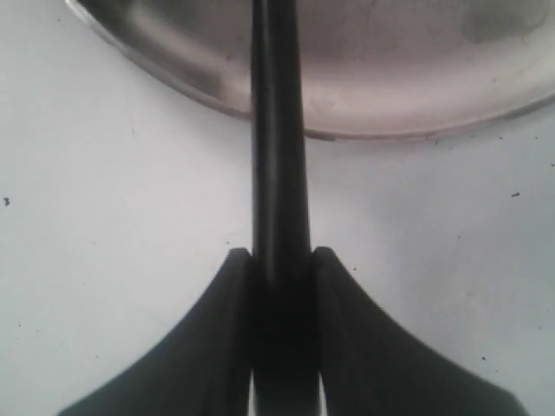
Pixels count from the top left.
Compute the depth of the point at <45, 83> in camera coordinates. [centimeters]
16.0 centimeters
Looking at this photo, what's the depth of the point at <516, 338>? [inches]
6.7 inches
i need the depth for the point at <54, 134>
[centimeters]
16.3 centimeters
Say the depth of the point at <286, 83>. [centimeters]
11.2 centimeters
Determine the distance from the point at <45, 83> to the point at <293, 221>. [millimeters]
114 millimeters
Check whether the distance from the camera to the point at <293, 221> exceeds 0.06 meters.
Yes
